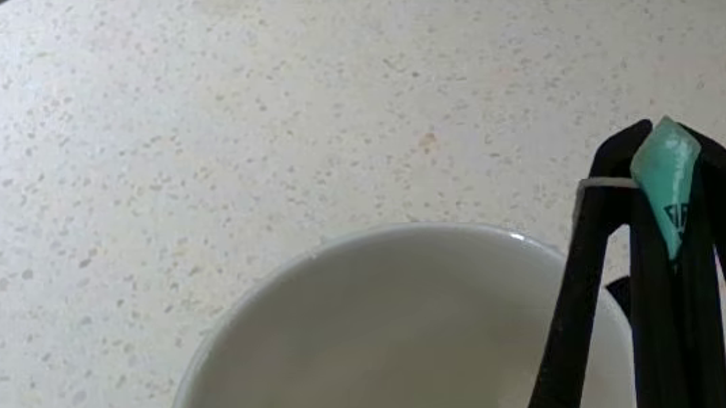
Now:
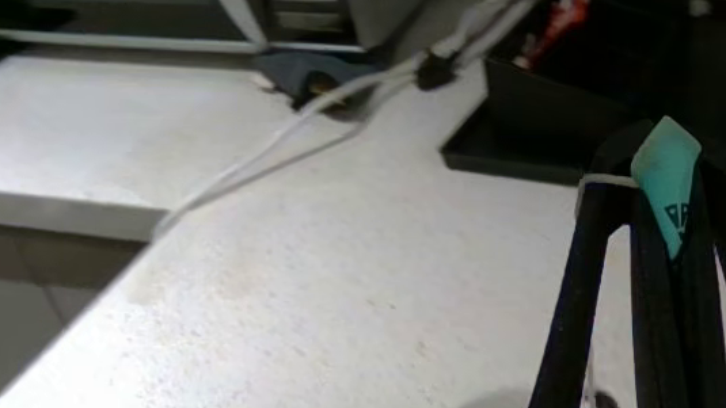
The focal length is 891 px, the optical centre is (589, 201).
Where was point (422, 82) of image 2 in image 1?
out of view
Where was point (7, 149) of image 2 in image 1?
out of view
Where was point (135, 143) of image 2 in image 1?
out of view
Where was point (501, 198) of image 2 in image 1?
out of view
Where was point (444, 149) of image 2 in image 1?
out of view
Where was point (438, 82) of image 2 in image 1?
out of view
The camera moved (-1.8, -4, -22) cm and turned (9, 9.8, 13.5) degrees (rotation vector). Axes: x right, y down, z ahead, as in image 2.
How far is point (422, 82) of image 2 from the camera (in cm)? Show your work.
In image 1: out of view, so can't triangulate
Estimated depth: about 85.2 cm
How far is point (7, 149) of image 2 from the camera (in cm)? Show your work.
In image 1: out of view, so can't triangulate
Estimated depth: about 81.6 cm
